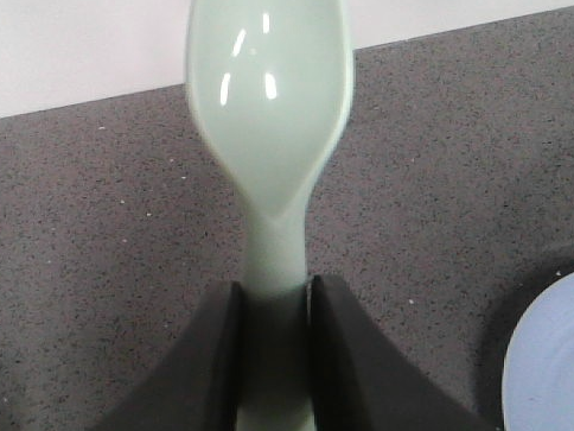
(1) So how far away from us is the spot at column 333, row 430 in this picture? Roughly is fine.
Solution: ~9 cm
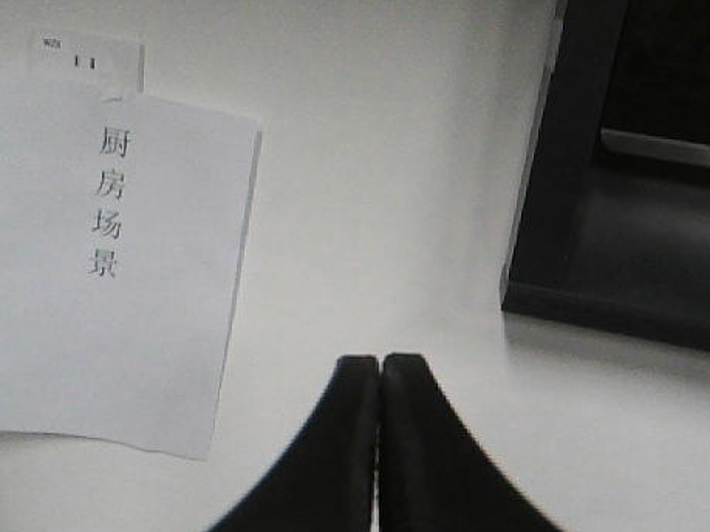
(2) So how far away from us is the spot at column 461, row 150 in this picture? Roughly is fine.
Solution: ~56 cm
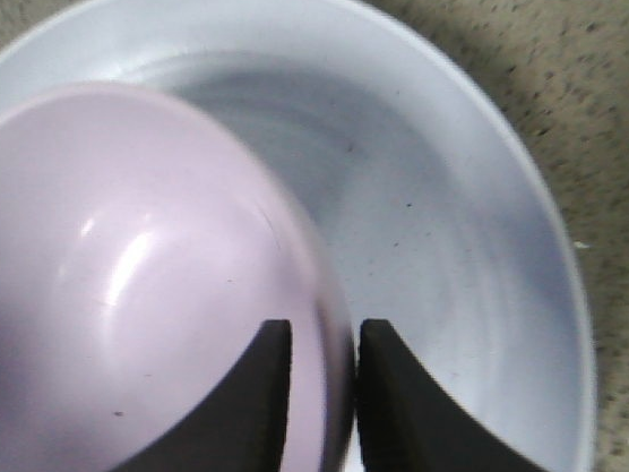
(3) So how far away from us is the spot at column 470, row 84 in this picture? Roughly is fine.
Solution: ~14 cm
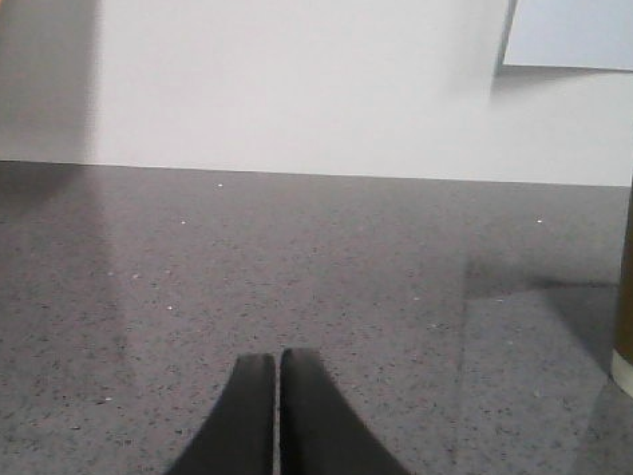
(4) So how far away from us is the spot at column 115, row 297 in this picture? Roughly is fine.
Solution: ~37 cm
